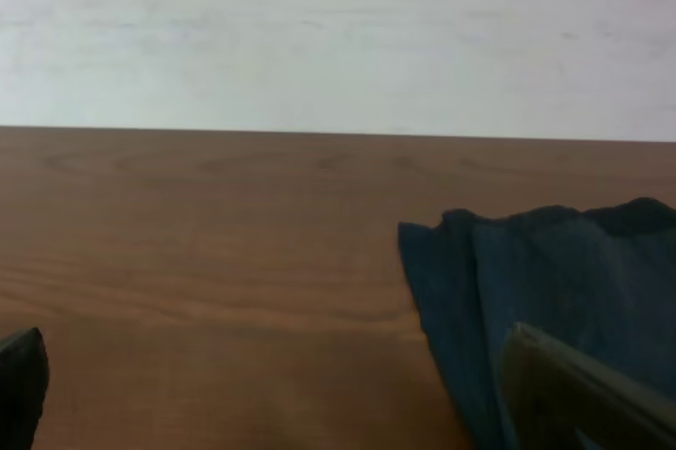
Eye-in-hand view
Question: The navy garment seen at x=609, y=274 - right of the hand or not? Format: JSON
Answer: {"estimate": true}

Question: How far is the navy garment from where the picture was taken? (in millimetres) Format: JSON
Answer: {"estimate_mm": 336}

